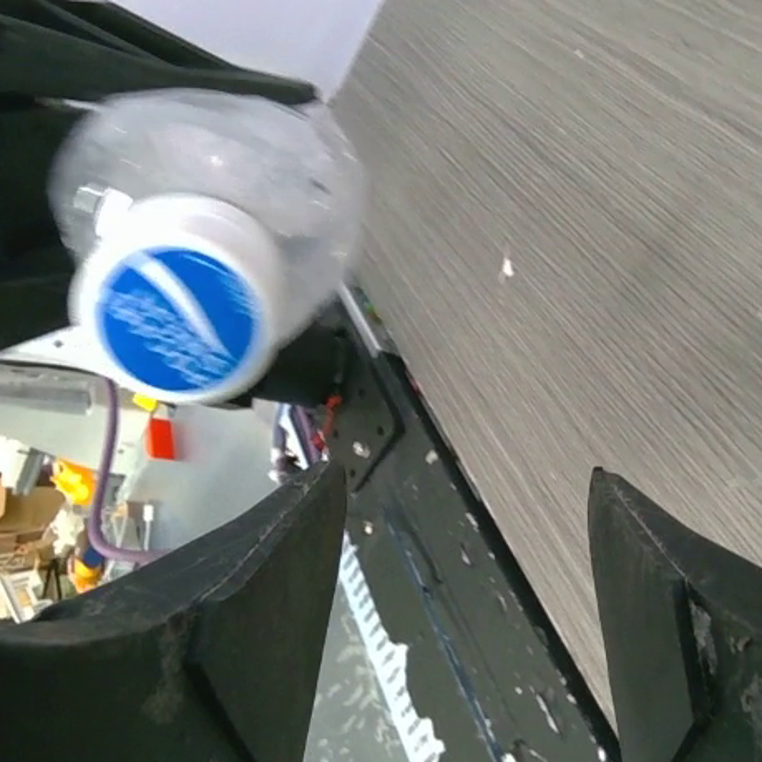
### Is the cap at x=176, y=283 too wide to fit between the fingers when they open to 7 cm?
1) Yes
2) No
2)

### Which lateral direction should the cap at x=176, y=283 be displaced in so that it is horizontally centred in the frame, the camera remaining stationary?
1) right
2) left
1)

